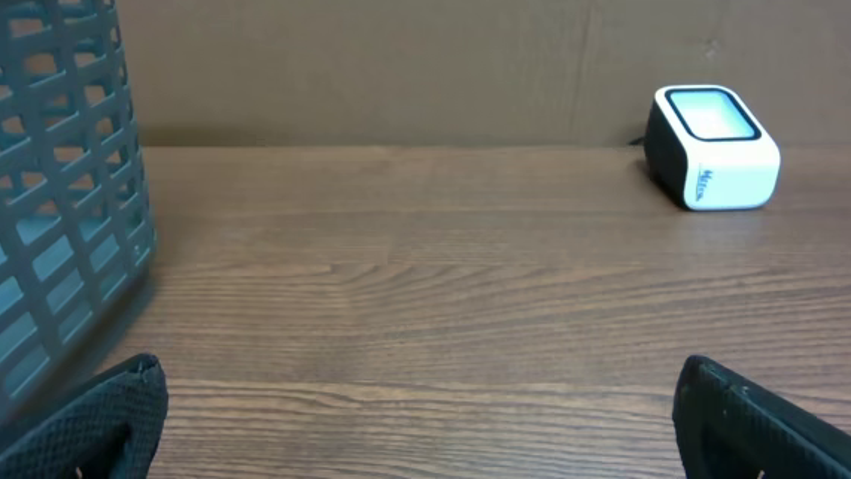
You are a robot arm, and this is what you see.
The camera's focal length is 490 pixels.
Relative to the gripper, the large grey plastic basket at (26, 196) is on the left.
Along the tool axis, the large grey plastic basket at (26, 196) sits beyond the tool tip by 14.2 cm.
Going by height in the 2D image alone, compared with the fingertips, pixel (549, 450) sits lower.
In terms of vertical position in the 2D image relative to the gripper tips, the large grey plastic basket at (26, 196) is further up.
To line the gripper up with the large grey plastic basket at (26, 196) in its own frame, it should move 18.8 cm left and 2.4 cm down.
